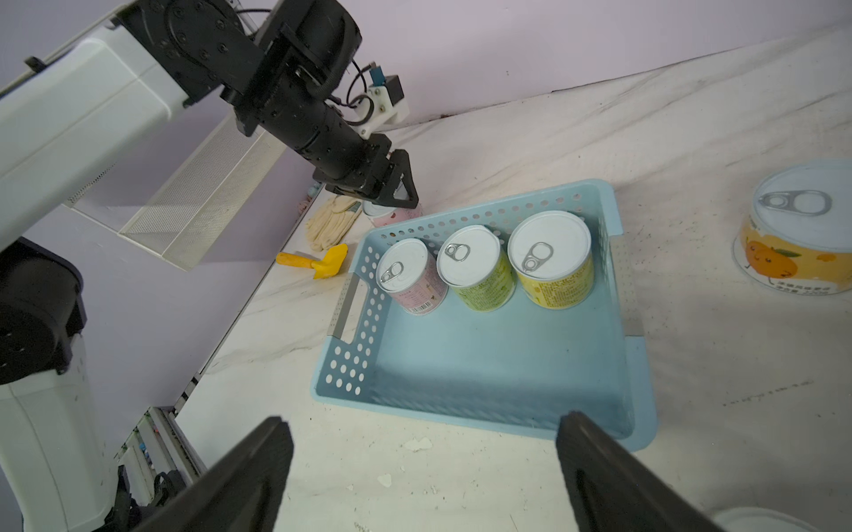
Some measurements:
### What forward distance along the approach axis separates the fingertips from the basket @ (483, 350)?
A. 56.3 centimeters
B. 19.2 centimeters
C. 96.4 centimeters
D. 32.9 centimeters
B

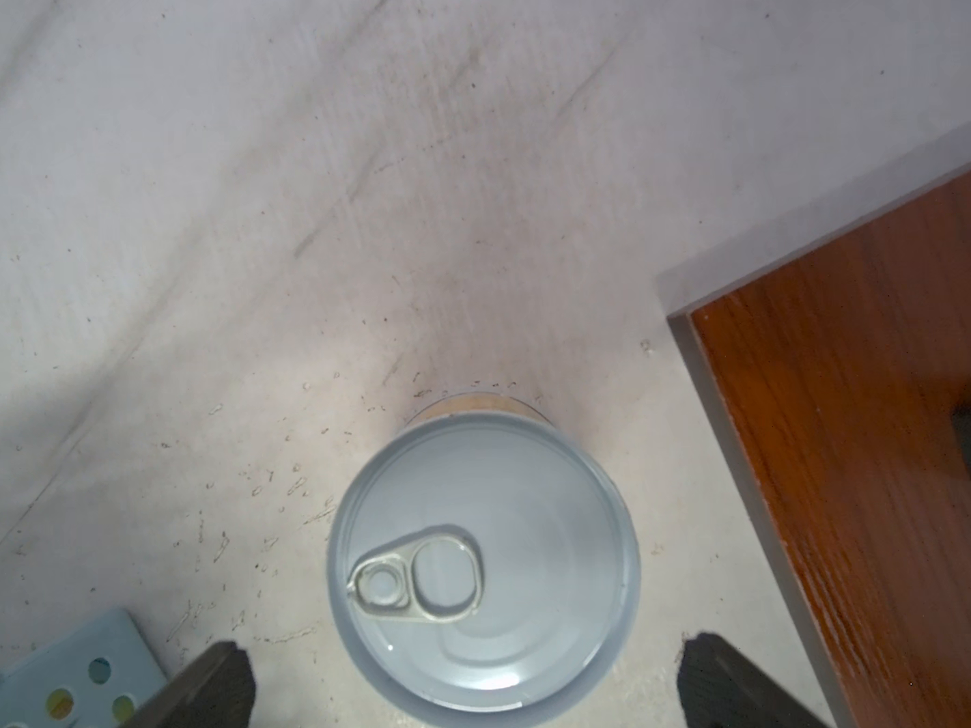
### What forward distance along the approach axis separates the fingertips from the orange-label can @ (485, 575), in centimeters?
2.1 centimeters

